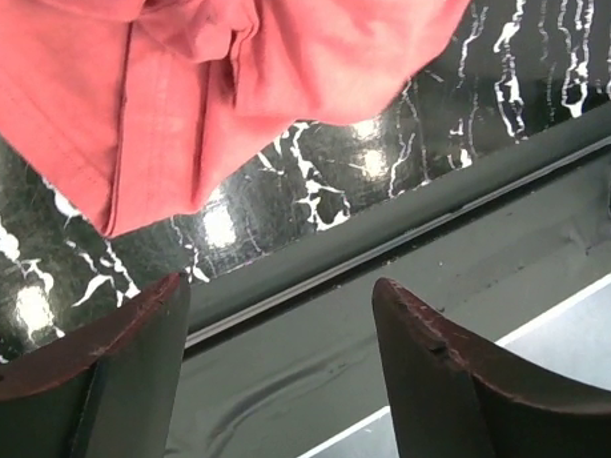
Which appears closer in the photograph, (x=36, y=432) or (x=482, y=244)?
(x=36, y=432)

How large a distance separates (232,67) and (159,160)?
56mm

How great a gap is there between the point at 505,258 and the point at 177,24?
0.31 meters

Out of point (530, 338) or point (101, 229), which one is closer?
point (101, 229)

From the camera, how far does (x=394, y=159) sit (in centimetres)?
32.8

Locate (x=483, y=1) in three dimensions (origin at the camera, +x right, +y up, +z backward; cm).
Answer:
(10.9, 13.9, -31.7)

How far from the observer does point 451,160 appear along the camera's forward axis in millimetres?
349

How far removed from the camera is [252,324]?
0.33m

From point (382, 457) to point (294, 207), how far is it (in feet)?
0.79

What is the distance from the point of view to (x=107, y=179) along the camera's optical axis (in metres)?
0.24

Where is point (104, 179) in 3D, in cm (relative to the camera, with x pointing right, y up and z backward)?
(-9.5, 2.4, -24.1)

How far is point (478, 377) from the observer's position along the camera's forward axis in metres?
0.08

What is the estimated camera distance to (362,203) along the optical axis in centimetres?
32.9

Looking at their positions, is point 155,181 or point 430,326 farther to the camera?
point 155,181

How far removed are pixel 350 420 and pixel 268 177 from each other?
0.20 meters

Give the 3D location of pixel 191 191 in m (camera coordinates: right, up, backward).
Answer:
(-0.058, 0.019, -0.261)

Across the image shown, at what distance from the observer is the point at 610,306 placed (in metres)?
0.49

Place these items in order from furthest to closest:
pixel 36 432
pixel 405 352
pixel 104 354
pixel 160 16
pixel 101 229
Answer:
pixel 101 229, pixel 160 16, pixel 405 352, pixel 104 354, pixel 36 432

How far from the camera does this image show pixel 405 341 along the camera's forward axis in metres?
0.12

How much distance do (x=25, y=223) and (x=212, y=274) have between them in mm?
102

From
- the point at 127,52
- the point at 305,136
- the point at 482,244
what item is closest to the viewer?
the point at 127,52

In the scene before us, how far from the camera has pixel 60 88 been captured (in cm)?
22.6

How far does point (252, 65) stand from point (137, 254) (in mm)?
122
